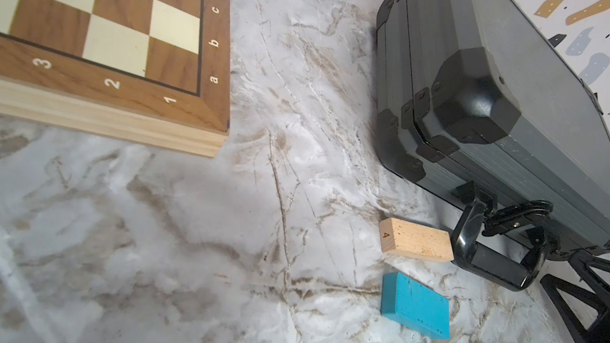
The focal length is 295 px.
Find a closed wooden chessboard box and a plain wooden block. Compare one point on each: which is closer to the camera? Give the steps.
Closed wooden chessboard box: at (80, 16), depth ~ 13.9 cm
Plain wooden block: at (415, 240), depth ~ 24.1 cm
Depths: 13.9 < 24.1
Closer: closed wooden chessboard box
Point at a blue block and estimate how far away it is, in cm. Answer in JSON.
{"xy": [415, 306], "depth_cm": 21.6}
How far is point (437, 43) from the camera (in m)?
0.239
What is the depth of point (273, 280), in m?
0.180
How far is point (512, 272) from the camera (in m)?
0.286
